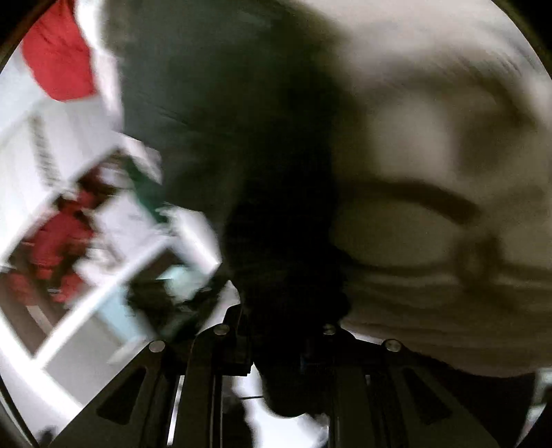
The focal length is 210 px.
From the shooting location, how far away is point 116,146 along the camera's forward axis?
1.183 m

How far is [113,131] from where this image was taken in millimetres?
1122
